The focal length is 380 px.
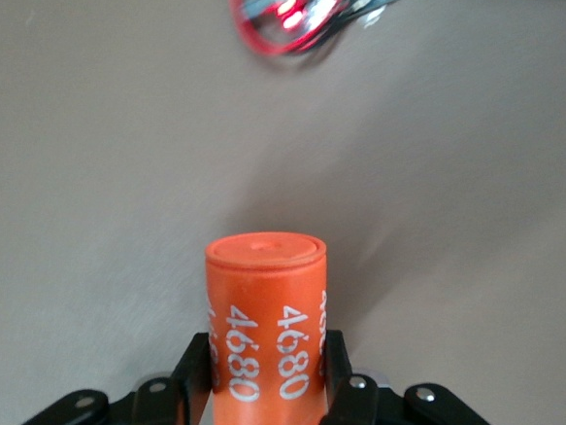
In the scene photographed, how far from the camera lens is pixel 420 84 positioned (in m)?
0.162

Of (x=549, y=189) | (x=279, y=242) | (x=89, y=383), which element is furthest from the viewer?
(x=89, y=383)

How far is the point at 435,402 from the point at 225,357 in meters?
0.069

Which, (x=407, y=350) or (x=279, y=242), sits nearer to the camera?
(x=279, y=242)

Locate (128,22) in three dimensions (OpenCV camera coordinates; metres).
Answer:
(-0.067, -0.082, 0.163)

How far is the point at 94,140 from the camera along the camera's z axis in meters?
0.172

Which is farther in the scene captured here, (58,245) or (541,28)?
(58,245)

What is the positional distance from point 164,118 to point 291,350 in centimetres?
11.3

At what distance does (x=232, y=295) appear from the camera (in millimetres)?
125

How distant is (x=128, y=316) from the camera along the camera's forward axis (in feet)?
0.613

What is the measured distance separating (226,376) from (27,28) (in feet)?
0.553

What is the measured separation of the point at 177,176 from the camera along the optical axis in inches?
6.83

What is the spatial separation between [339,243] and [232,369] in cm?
7.5

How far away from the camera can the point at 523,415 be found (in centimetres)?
18.7

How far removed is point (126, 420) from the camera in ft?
0.352

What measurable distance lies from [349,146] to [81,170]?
0.124 metres

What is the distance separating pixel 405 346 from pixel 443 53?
0.449 ft

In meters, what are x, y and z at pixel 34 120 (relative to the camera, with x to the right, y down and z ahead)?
(-0.113, -0.042, 0.172)

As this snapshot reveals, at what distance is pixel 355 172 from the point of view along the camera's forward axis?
0.557 feet

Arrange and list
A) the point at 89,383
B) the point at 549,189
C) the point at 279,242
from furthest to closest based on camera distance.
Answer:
1. the point at 89,383
2. the point at 549,189
3. the point at 279,242

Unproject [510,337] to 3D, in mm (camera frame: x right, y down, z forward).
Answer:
(111, 61, 180)

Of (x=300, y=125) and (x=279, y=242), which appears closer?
(x=279, y=242)

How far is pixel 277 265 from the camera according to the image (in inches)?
4.84
